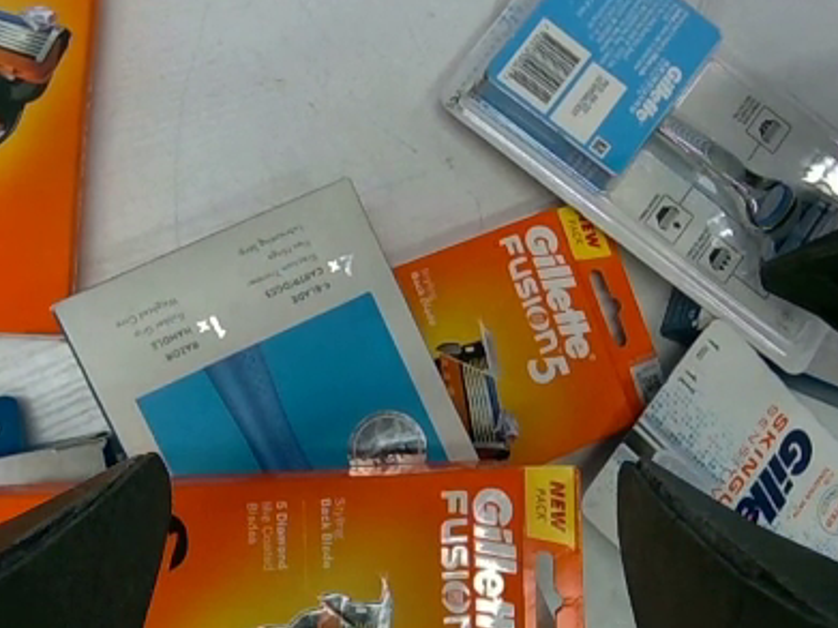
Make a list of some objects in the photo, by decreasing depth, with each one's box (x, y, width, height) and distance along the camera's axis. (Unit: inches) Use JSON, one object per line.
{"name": "orange razor box", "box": [396, 208, 264, 255], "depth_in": 14.0}
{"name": "white and blue box", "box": [56, 180, 420, 296], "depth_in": 11.6}

